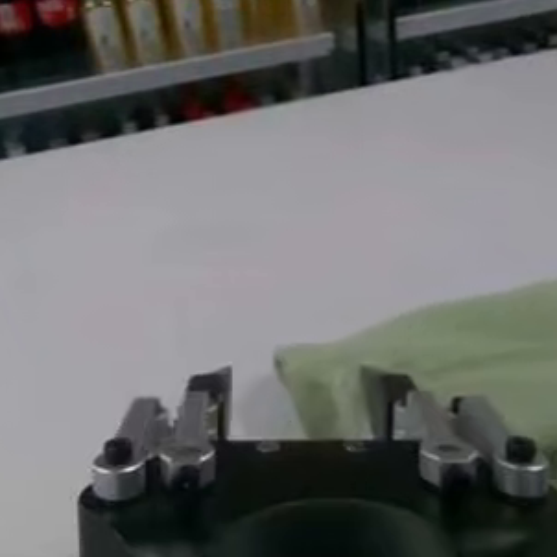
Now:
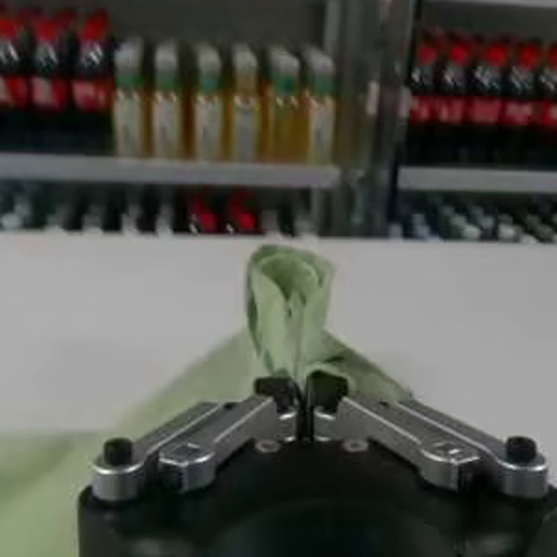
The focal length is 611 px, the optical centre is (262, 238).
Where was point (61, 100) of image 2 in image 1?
[28, 22]
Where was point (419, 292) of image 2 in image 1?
[482, 114]
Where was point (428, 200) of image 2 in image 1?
[424, 49]
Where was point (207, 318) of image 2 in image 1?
[284, 183]
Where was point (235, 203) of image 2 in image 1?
[230, 96]
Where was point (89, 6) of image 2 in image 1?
out of view
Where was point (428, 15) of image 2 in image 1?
out of view
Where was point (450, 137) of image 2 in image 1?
out of view
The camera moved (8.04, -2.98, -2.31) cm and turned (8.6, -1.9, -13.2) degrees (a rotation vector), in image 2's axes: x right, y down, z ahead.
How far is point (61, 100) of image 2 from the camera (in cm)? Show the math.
In image 1: (28, 22)
Lens distortion: small
Without the rotation = (28, 22) rotated by (-8.6, 1.9, 13.2) degrees = (103, 80)
Disparity in x = 103 - 61 = 42 px
Pixels from centre = 103 - 262 = -159 px
Depth = (focal length * move right - pixels from centre * move ahead) / disparity = (611 * 8.04 - (-159) * (-2.31)) / 42 = (4912.44 - 367.29) / 42 = 4545.15 / 42 = 108.2 cm
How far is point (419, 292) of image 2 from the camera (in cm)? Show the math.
In image 1: (482, 114)
Lens distortion: small
Without the rotation = (482, 114) rotated by (-8.6, 1.9, 13.2) degrees = (514, 261)
Disparity in x = 514 - 419 = 95 px
Pixels from centre = 514 - 262 = 252 px
Depth = (focal length * move right - pixels from centre * move ahead) / disparity = (611 * 8.04 - 252 * (-2.31)) / 95 = (4912.44 - (-582.12)) / 95 = 5494.56 / 95 = 57.8 cm
